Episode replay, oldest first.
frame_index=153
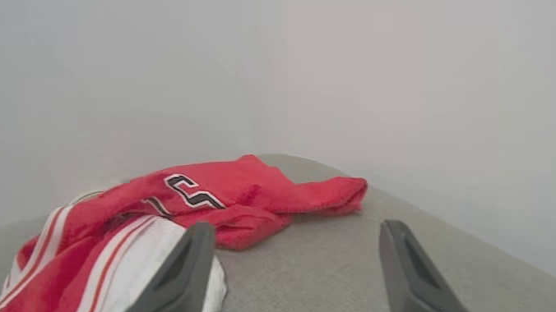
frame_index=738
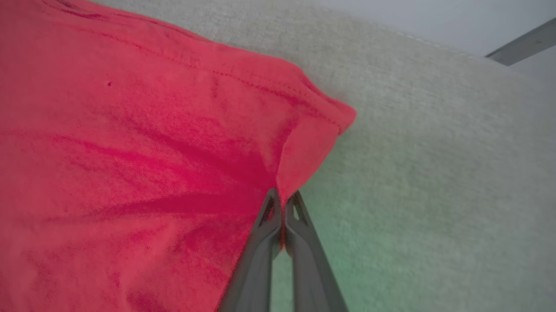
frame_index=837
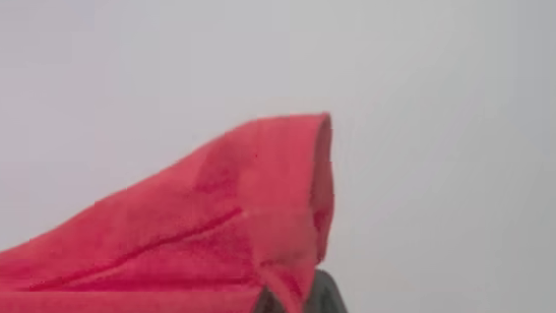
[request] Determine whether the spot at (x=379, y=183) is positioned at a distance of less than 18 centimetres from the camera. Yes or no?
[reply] no
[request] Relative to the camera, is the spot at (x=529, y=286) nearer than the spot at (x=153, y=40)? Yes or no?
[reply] no
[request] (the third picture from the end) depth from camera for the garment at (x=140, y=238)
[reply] about 35.1 centimetres
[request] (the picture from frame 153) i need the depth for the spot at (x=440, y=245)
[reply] about 38.3 centimetres
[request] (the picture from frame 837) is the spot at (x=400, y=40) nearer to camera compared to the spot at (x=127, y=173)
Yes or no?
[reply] yes
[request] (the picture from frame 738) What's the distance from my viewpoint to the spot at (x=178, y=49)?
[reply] about 18.2 centimetres
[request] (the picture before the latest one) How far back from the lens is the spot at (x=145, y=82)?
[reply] about 18.3 centimetres
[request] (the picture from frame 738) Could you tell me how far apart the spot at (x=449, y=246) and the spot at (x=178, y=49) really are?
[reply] about 26.4 centimetres
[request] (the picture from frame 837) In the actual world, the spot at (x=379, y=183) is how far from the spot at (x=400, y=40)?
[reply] about 9.3 centimetres
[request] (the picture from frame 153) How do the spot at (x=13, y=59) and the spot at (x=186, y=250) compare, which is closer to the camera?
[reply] the spot at (x=186, y=250)
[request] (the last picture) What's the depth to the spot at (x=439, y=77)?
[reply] about 29.9 centimetres
